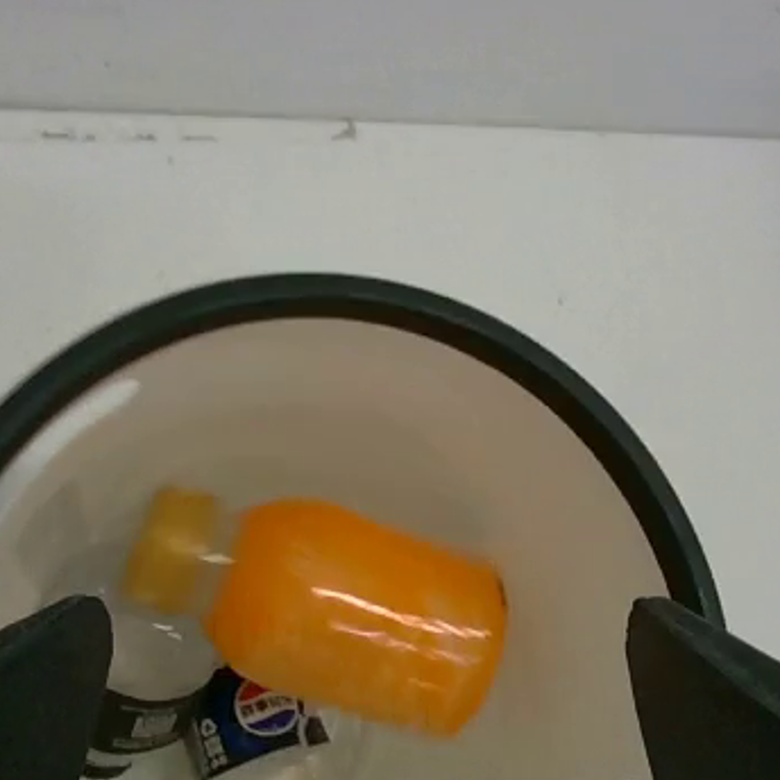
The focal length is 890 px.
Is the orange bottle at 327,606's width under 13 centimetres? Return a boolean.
True
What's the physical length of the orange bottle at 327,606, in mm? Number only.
115
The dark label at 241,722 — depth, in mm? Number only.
361
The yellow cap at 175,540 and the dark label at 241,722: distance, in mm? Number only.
124
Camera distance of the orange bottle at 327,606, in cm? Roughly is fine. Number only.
26
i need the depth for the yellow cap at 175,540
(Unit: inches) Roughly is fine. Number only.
10
